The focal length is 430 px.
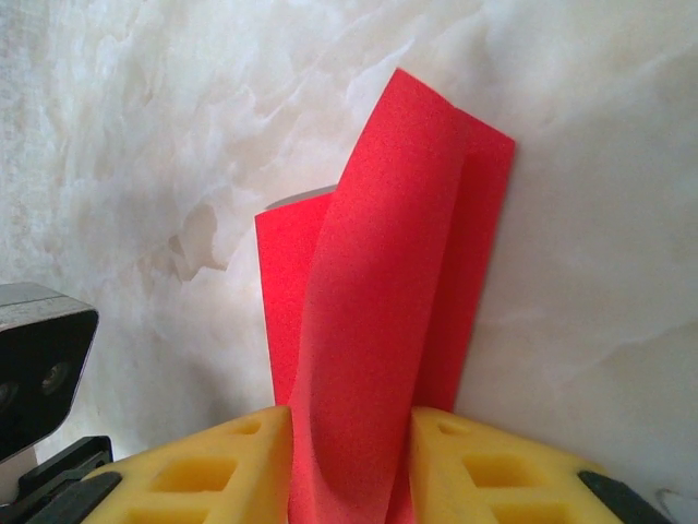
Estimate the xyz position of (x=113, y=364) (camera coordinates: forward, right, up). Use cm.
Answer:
(23.3, -12.9, -5.3)

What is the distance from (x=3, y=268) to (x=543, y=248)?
55.4cm

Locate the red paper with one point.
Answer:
(371,284)

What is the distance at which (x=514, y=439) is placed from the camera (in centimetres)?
7.5

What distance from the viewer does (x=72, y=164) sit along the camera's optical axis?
0.274m

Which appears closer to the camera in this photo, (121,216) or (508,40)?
(508,40)

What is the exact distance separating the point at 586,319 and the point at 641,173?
25 millimetres

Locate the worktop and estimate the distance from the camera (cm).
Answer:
[567, 164], 7.4 cm

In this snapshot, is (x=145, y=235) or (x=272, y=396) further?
(x=145, y=235)

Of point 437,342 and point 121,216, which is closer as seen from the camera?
point 437,342

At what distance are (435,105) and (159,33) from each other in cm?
15.8

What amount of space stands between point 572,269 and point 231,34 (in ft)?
0.432

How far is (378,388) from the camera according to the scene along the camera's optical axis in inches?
3.44

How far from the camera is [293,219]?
0.394 feet

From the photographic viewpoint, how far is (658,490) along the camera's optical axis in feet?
0.220

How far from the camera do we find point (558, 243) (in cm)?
7.6

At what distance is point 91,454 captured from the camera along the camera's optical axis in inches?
6.58

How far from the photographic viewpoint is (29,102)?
34.8 cm

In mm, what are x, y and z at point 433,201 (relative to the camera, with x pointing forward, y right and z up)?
(80, 16, 12)
